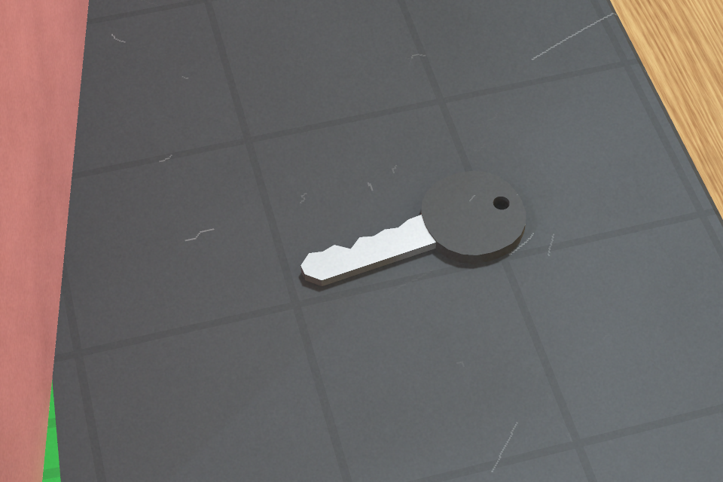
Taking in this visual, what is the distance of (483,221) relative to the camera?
34.2 centimetres

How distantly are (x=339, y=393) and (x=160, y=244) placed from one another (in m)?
0.059

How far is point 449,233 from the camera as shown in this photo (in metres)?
0.340

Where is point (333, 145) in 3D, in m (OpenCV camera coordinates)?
(-0.007, -0.024, 0.360)

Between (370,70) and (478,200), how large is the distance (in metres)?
0.052

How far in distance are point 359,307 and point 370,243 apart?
0.054 feet

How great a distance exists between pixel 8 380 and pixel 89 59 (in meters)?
0.124

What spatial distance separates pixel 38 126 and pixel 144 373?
59 millimetres

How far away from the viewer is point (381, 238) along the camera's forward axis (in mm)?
340

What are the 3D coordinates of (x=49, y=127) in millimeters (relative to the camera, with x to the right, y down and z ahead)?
(-71, -26, 325)

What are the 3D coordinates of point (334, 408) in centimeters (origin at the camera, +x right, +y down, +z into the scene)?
(-0.6, 3.7, 31.7)

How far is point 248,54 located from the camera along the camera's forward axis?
0.377 metres

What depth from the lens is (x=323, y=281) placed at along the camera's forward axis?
333 mm

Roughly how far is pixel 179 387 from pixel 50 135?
0.064 meters

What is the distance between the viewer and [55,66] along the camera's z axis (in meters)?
0.335

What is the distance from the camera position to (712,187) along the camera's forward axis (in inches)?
48.76

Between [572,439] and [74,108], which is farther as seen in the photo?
[74,108]

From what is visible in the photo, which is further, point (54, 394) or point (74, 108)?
point (74, 108)

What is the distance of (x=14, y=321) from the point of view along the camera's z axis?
28.3 cm

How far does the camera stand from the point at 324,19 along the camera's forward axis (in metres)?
0.384

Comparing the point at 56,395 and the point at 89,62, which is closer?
the point at 56,395
